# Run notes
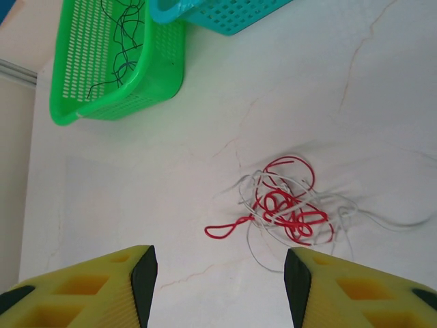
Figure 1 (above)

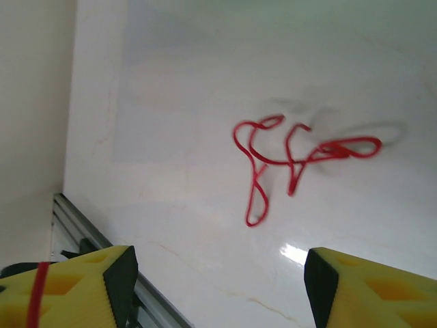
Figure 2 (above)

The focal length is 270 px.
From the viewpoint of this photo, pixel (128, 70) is 36.5 cm away.
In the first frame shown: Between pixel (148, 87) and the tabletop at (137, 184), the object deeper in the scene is the tabletop at (137, 184).
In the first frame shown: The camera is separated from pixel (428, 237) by 20.4 cm.
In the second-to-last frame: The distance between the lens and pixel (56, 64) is 47.1 cm.
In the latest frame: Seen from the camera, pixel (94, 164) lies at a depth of 45.2 cm.
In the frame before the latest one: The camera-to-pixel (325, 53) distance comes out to 27.9 cm.
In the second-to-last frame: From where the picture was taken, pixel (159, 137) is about 41.7 cm away.
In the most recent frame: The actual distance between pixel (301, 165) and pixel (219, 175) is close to 8.0 cm.
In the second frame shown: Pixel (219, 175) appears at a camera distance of 23.8 cm.
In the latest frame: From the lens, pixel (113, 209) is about 39.6 cm away.
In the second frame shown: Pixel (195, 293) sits 25.9 cm from the camera.
